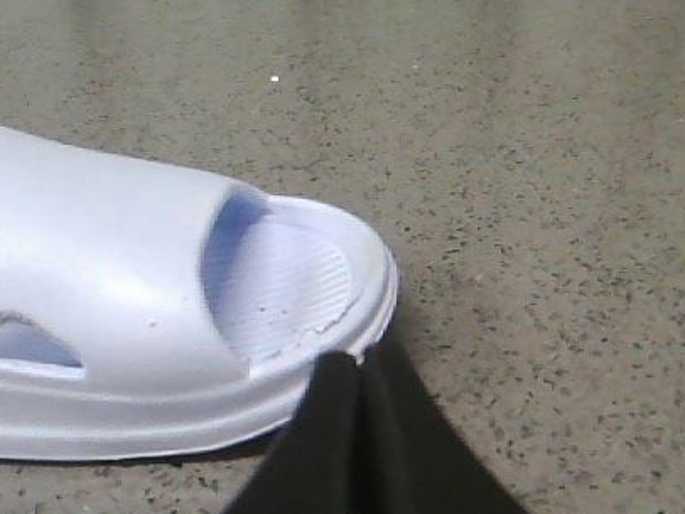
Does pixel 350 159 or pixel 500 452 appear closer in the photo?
pixel 500 452

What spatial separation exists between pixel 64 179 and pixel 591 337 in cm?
15.0

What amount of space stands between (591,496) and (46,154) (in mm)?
166

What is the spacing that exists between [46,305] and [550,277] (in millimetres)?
148

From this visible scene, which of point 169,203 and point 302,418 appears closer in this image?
point 302,418

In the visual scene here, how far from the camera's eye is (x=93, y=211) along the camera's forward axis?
8.36 inches

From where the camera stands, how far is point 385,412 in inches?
3.72

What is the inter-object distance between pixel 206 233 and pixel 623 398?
0.374 feet

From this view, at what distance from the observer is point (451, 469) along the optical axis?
0.08 metres

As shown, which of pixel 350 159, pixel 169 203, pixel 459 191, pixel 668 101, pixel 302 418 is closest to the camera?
pixel 302 418

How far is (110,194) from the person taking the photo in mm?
220

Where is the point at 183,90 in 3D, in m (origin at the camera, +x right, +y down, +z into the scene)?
(-0.081, -0.085, 0.416)

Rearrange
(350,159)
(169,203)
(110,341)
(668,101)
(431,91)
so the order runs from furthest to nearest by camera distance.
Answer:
1. (431,91)
2. (668,101)
3. (350,159)
4. (169,203)
5. (110,341)

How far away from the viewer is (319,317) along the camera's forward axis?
21.3 centimetres

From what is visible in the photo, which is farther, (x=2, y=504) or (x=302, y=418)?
(x=2, y=504)

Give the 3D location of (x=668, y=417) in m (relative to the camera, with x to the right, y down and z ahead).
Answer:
(0.080, 0.039, 0.206)

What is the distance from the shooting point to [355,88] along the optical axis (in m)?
0.40

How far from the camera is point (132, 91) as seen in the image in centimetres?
41.9

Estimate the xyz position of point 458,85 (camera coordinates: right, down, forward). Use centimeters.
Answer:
(5.6, -8.4, 39.5)

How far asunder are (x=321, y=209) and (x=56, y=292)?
0.09m

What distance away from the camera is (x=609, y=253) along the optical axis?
266 millimetres

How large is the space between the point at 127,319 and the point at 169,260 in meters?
0.02

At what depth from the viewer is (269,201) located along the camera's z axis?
261 millimetres
